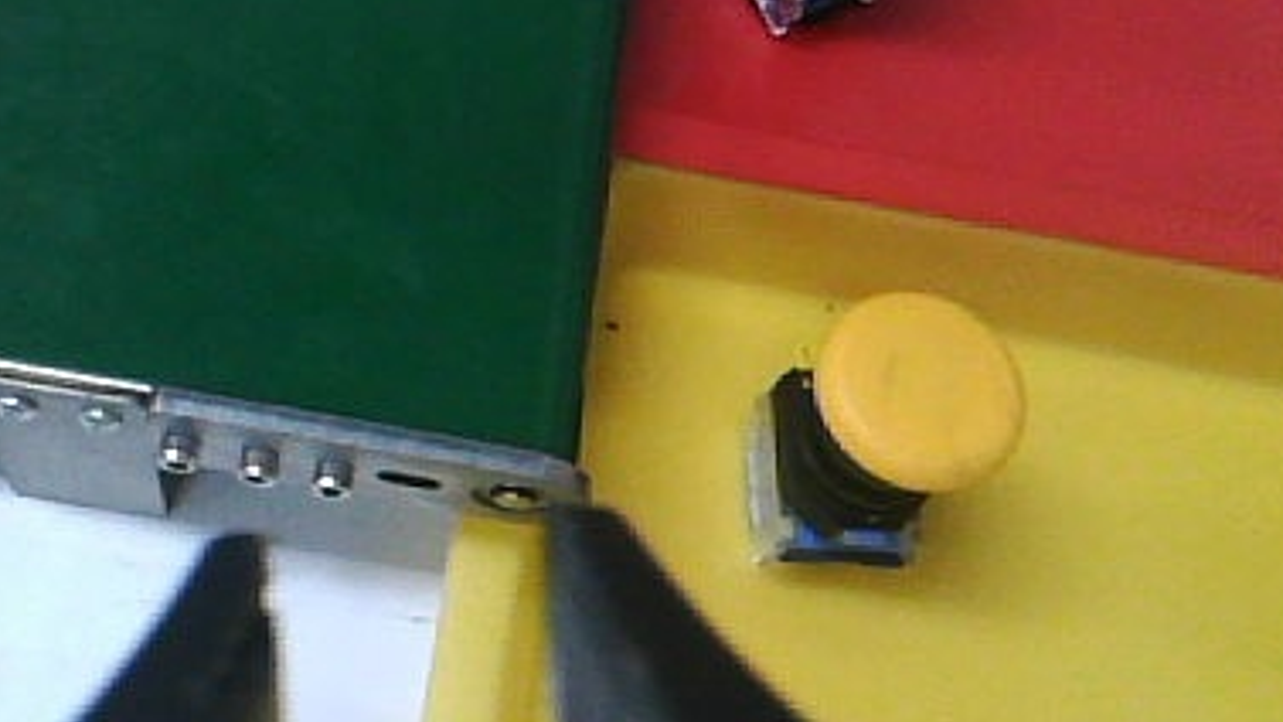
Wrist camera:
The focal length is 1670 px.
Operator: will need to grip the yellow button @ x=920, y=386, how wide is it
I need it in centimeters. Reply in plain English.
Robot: To fit around the yellow button @ x=920, y=386, the fingers should spread 3.7 cm.
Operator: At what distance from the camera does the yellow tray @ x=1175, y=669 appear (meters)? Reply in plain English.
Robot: The camera is separated from the yellow tray @ x=1175, y=669 by 0.356 m.
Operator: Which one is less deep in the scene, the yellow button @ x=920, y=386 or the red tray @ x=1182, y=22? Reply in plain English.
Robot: Between the red tray @ x=1182, y=22 and the yellow button @ x=920, y=386, the nearer to the camera turns out to be the yellow button.
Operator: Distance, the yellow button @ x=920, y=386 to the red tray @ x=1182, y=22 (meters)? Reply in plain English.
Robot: A straight line from the yellow button @ x=920, y=386 to the red tray @ x=1182, y=22 would be 0.183 m long.
